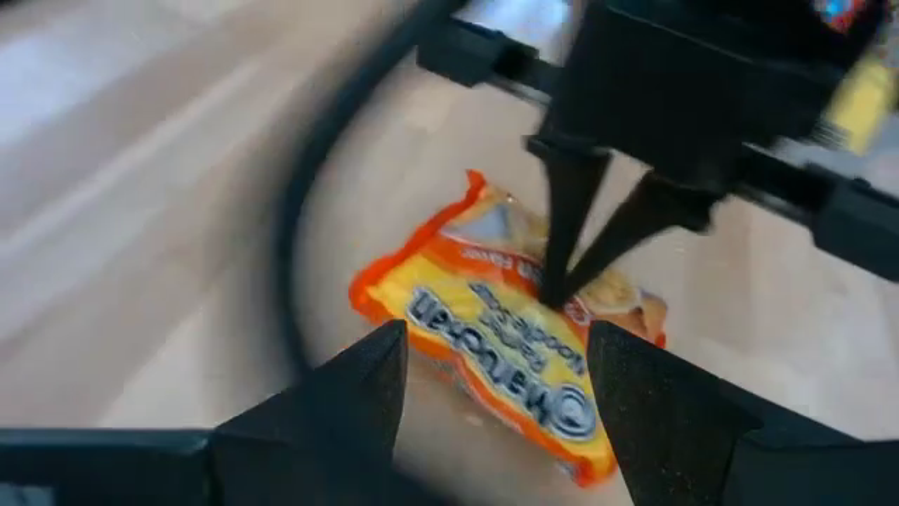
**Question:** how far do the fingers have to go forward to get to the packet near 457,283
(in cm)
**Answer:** Roughly 11.4 cm

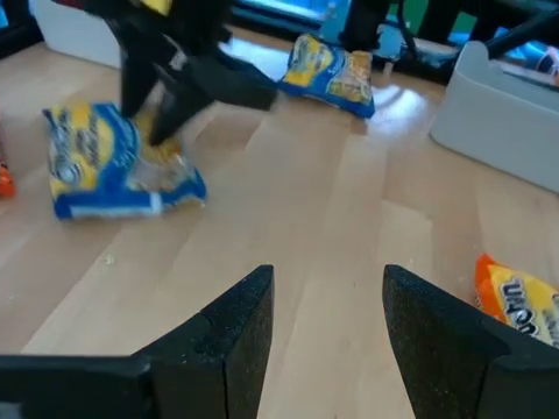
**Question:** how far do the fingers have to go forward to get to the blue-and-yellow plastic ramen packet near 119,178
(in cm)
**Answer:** Roughly 16.5 cm

